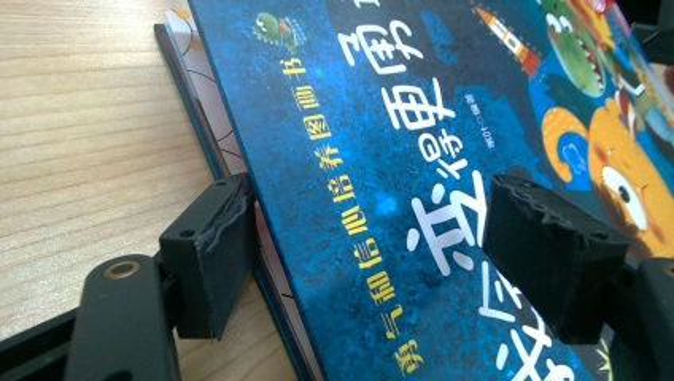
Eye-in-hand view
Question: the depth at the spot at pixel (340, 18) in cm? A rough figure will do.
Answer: 12

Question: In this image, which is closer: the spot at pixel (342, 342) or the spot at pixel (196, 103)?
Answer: spot at pixel (342, 342)

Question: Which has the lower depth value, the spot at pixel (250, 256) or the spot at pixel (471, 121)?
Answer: spot at pixel (250, 256)

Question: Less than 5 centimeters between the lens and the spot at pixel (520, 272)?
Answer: no

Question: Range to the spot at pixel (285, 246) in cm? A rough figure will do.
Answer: 8

